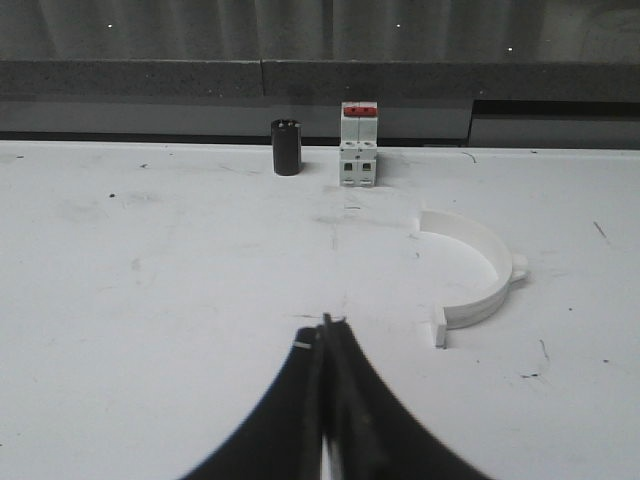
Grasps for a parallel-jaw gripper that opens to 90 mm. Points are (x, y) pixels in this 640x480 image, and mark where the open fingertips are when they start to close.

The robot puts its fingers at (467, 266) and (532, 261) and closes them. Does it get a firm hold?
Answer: No

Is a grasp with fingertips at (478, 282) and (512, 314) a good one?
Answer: Yes

